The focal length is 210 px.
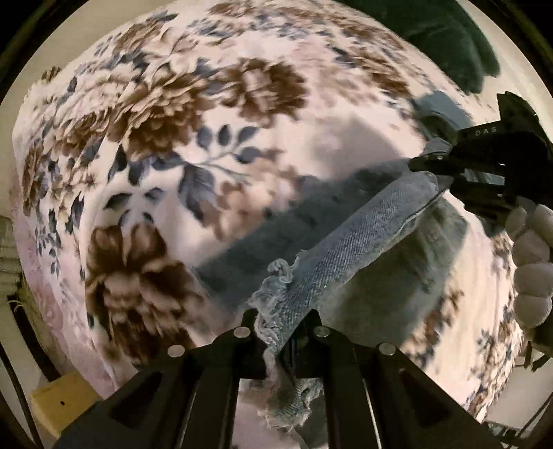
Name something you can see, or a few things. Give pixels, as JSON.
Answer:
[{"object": "pants", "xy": [348, 241]}, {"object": "floral blanket", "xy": [166, 145]}]

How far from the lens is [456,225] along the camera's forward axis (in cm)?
21.4
